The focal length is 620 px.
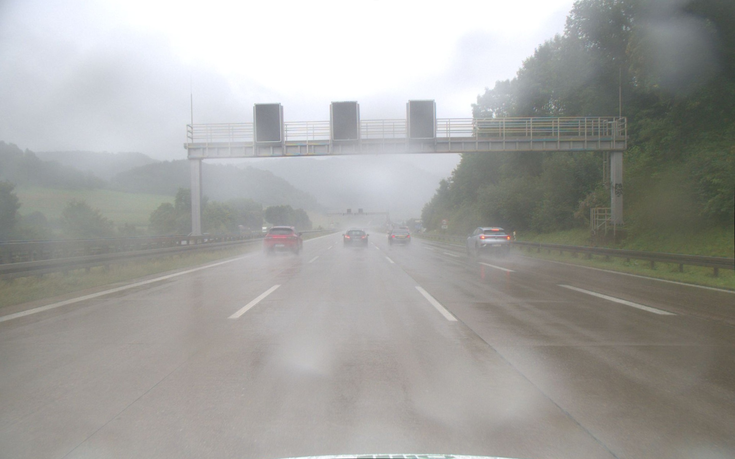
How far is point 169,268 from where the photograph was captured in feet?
74.2

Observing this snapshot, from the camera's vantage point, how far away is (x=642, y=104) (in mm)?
48994

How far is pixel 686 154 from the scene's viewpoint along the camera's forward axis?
32.2 metres

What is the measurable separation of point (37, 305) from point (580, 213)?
33.9m

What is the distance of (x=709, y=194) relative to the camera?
2606 centimetres

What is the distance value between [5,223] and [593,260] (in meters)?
51.5

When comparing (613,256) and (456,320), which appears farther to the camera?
(613,256)

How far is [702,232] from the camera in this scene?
2725 centimetres

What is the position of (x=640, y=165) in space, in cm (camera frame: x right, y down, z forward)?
(1558, -336, 3606)

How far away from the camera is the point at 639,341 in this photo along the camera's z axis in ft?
28.3

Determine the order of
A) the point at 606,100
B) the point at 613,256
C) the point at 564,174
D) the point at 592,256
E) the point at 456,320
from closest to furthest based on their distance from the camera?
the point at 456,320 → the point at 613,256 → the point at 592,256 → the point at 564,174 → the point at 606,100

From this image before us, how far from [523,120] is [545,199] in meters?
18.8

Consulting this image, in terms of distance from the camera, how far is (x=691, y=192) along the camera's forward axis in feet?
91.4

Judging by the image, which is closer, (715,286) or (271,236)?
(715,286)

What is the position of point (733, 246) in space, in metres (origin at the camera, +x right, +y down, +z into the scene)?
(13.67, 0.75, 23.47)

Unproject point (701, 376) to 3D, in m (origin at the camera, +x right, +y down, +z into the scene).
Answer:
(3.44, 1.51, 6.47)

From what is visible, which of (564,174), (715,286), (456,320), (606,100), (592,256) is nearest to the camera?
(456,320)

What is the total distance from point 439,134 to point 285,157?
847cm

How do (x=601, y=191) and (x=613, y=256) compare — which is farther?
(x=601, y=191)

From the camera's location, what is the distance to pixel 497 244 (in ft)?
107

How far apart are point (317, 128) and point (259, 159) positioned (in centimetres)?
352

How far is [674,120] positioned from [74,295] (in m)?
32.1

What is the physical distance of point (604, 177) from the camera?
35595 mm
